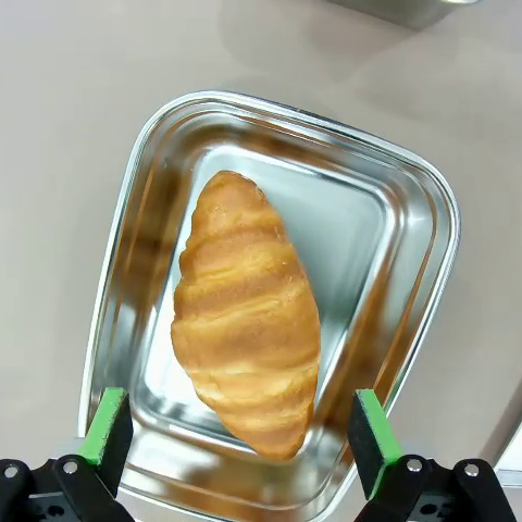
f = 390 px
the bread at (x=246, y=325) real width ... 6.4 cm.
